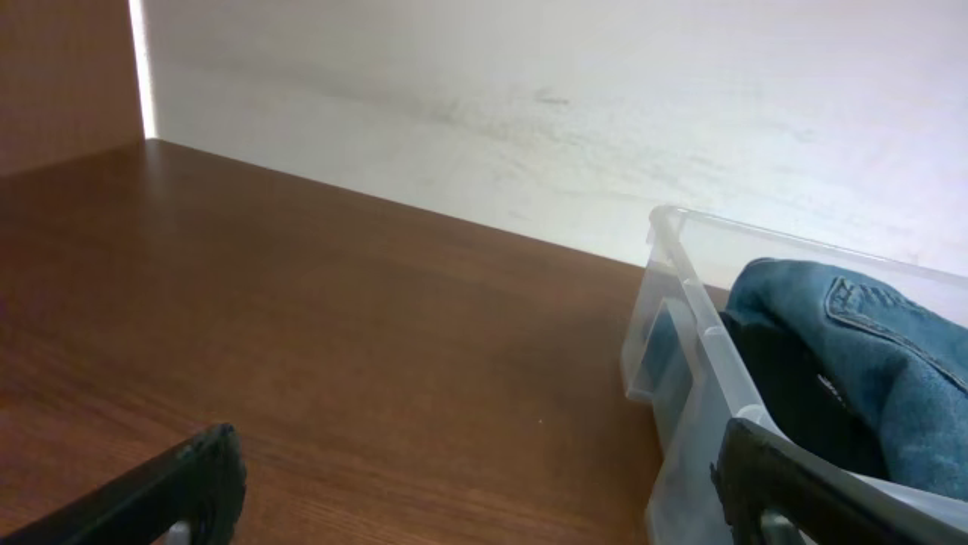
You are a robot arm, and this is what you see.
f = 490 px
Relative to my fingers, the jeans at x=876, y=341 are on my right.
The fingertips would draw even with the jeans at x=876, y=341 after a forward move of 12.7 cm.
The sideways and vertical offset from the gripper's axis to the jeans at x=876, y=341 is 19.0 cm right and 6.1 cm down.
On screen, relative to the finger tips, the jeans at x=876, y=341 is higher.
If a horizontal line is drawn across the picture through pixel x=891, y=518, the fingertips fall above it.
